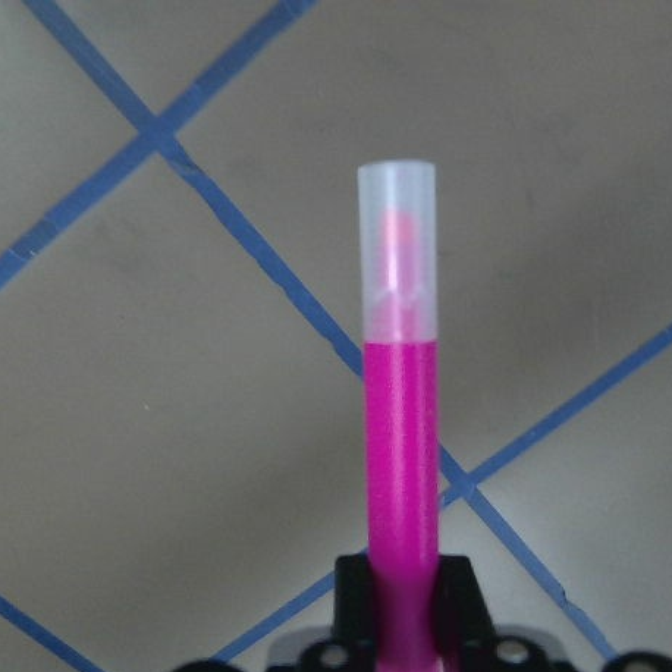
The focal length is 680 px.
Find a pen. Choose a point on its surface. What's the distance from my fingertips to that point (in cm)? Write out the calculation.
Where the fingertips would meet: pixel (402, 598), depth ~ 16.0 cm
Pen: pixel (396, 190), depth ~ 14.3 cm
Ahead = object depth - fingertip depth = 14.3 - 16.0 = -1.7 cm
Right of the fingertips ~ -0.2 cm
Down from the fingertips ~ -9.2 cm
Total distance = sqrt(ahead**2 + right**2 + down**2) = sqrt((-1.7)**2 + (-0.2)**2 + (-9.2)**2) = 9.4 cm
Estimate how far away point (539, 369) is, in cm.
35.9
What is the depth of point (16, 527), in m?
0.358
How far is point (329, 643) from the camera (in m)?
0.115
